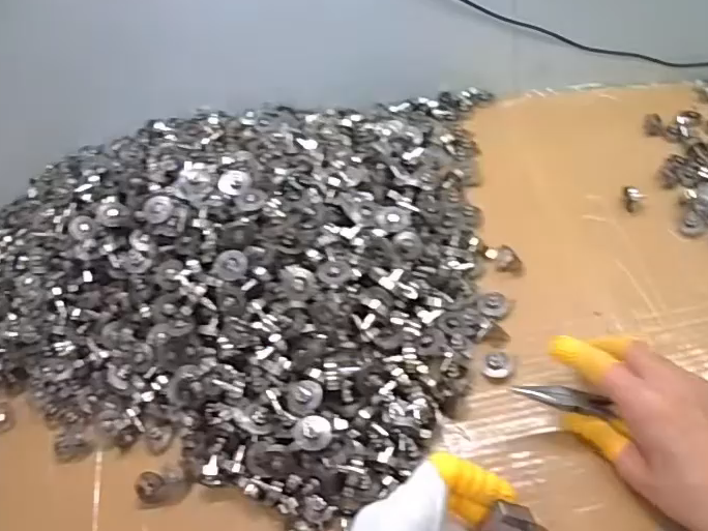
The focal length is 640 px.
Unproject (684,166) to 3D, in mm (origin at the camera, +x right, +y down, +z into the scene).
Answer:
(292, -101, 521)

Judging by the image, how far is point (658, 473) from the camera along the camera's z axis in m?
0.306

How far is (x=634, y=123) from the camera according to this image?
596 mm

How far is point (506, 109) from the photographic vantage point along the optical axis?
0.642m

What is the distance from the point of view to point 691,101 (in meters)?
0.604

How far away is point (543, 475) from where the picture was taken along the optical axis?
14.09 inches

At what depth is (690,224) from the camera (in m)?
0.468

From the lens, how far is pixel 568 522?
1.096 ft

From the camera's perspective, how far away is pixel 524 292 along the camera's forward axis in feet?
1.519

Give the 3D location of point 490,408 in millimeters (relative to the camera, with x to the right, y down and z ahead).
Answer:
(89, 93, 400)

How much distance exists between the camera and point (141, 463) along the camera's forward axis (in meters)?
0.416
